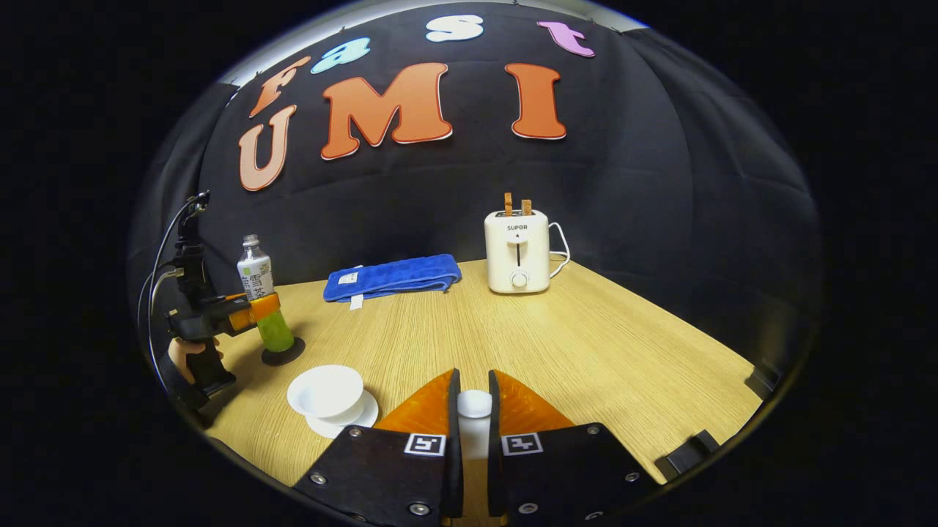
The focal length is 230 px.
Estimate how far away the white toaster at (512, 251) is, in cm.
46.0
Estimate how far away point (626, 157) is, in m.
0.548
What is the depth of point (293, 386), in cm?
14.7
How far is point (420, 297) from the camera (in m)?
0.529
